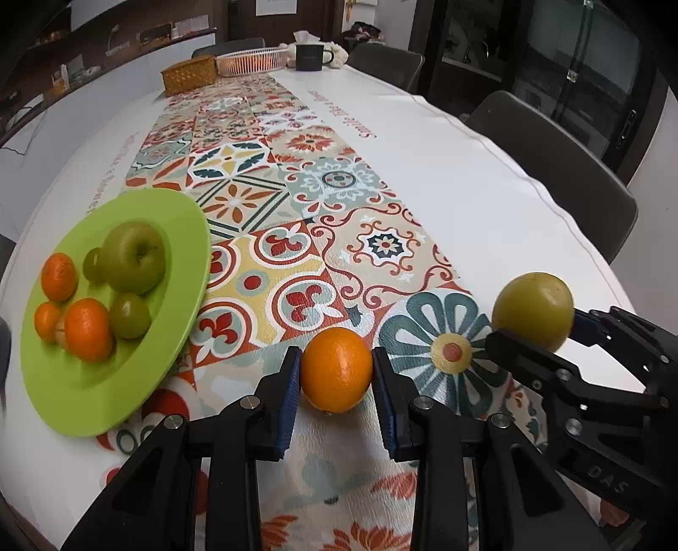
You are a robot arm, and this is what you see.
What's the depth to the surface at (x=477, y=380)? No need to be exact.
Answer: About 14 centimeters from the camera.
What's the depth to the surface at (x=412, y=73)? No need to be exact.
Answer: About 50 centimeters from the camera.
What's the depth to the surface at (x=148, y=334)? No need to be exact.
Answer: About 12 centimeters from the camera.
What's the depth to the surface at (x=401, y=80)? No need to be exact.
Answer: About 53 centimeters from the camera.
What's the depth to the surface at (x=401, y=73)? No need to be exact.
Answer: About 52 centimeters from the camera.
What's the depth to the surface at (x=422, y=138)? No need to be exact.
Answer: About 32 centimeters from the camera.
